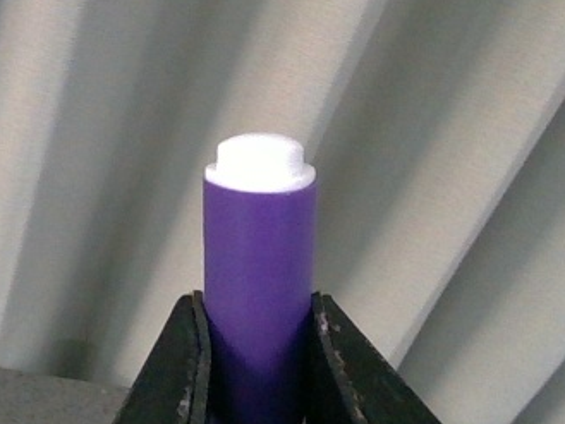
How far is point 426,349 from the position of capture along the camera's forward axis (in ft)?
1.750

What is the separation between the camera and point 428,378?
544 millimetres

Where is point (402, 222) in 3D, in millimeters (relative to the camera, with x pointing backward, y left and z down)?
(-446, -74, 6)

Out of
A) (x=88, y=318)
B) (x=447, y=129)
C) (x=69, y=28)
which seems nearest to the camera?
(x=69, y=28)

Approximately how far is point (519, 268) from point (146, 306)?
0.255 metres

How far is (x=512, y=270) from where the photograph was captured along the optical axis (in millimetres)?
497

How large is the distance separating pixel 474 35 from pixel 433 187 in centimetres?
9.3

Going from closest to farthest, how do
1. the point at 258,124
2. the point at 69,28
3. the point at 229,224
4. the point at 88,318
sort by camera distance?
1. the point at 229,224
2. the point at 69,28
3. the point at 258,124
4. the point at 88,318

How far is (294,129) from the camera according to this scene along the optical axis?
1.214ft

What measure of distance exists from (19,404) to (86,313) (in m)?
0.076

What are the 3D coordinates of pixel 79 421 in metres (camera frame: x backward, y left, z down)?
(-0.410, 0.123, 0.128)

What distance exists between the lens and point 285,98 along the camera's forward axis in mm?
365

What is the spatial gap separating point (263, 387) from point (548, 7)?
350 mm

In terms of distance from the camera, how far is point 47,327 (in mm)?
430

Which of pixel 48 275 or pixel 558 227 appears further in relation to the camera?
pixel 558 227

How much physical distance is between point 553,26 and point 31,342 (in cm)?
35.7

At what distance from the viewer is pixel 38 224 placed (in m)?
0.369

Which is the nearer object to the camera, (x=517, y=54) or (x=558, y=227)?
(x=517, y=54)

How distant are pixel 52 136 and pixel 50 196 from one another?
0.130 ft

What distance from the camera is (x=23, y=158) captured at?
344 millimetres

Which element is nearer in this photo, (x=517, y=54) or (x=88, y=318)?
(x=517, y=54)

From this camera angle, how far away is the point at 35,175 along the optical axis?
0.349 meters

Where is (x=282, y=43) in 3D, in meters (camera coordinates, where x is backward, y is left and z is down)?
(-0.357, 0.000, -0.088)
